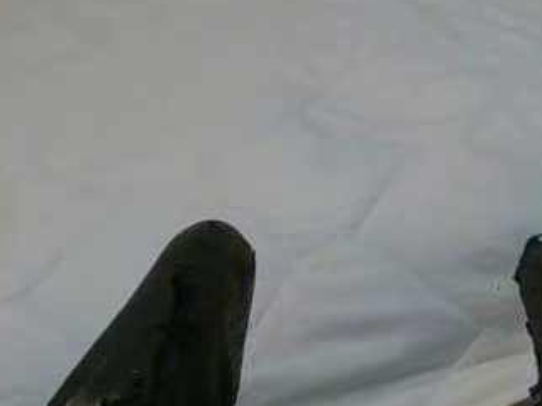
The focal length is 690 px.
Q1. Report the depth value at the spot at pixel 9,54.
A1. It's about 61.5 centimeters away.

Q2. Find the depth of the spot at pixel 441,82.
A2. It's roughly 48.8 centimeters from the lens.

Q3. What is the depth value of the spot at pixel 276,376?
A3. The camera is 36.5 centimeters from the spot at pixel 276,376.

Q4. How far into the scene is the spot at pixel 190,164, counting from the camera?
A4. Depth: 46.0 centimeters.

